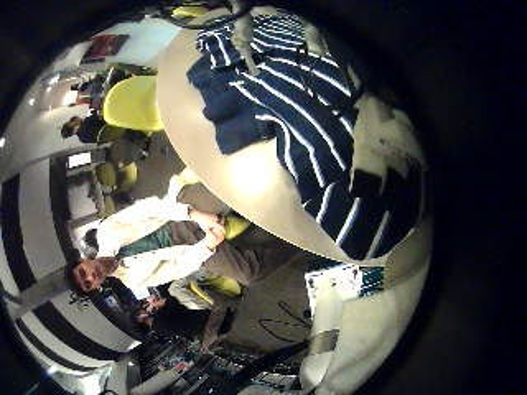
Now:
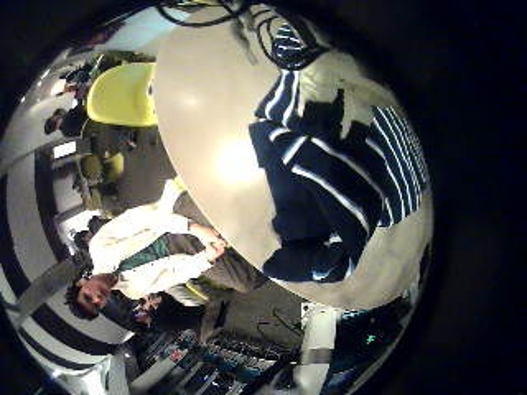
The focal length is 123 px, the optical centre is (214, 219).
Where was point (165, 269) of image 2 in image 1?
[167, 259]
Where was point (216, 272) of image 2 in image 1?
[217, 260]
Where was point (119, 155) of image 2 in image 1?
[132, 165]
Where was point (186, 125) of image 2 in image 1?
[178, 108]
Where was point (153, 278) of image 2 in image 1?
[154, 268]
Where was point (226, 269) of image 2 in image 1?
[227, 257]
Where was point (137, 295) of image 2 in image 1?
[137, 284]
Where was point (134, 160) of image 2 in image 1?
[146, 169]
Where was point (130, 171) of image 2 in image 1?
[143, 180]
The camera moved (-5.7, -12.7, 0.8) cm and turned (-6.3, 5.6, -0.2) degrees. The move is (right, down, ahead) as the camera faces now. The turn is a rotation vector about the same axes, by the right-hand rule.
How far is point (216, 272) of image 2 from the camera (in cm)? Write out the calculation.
In image 1: (217, 260)
Lens distortion: small
Corrected for the turn = (217, 260) rotated by (6.3, -5.6, 0.2) degrees = (205, 246)
Disparity in y = 246 - 272 = -26 px
Pixels from centre = 246 - 219 = 27 px
Depth = (focal length × move down - pixels from centre × move ahead) / disparity = (123 × (-12.7) - 27 × 0.8) / (-26) = (-1562.1 - 21.6) / (-26) = -1583.7 / (-26) = 60.9 cm
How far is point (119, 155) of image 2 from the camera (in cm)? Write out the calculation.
In image 1: (132, 165)
Lens distortion: too large to triangulate
Estimated depth ≈ 180.5 cm
